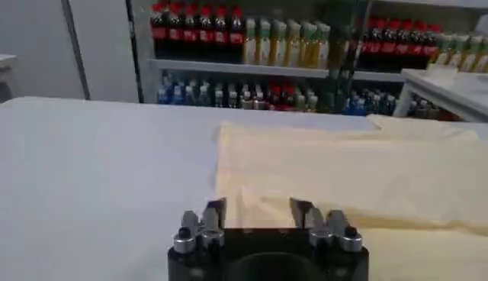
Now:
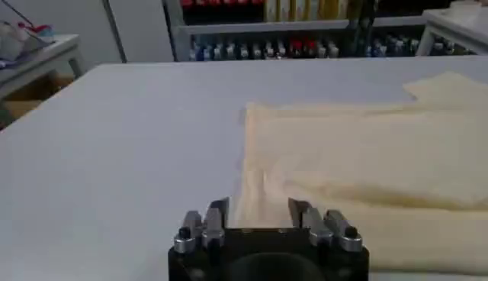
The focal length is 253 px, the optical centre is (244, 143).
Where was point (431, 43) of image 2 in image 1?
[409, 100]
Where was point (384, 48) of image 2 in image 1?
[362, 101]
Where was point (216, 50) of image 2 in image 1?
[188, 88]
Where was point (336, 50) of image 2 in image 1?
[315, 98]
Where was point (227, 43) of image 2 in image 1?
[201, 81]
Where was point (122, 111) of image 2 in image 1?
[17, 175]
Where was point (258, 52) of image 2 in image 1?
[234, 94]
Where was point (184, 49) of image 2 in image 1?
[153, 84]
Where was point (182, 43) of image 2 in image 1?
[151, 78]
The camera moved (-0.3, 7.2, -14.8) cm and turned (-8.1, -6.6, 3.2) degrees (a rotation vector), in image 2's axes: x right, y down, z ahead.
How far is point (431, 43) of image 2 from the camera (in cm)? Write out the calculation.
Same point in image 1: (409, 100)
Lens distortion: small
With the camera's turn undone = (409, 100) rotated by (8.1, 6.6, -3.2) degrees = (458, 45)
Shift in x = 458 - 431 = 27 px
Pixels from centre = 458 - 244 = 214 px
Depth = (focal length · move right - pixels from centre · move ahead) / shift = (253 · (-0.3) - 214 · (-14.8)) / 27 = (-75.9 - (-3167.2)) / 27 = 3091.3 / 27 = 114.5 cm
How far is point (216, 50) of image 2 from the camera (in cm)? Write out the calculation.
Same point in image 1: (188, 88)
Lens distortion: small
With the camera's turn undone = (188, 88) rotated by (8.1, 6.6, -3.2) degrees = (212, 53)
Shift in x = 212 - 216 = -4 px, too small to triangulate
Depth ≈ 140.5 cm
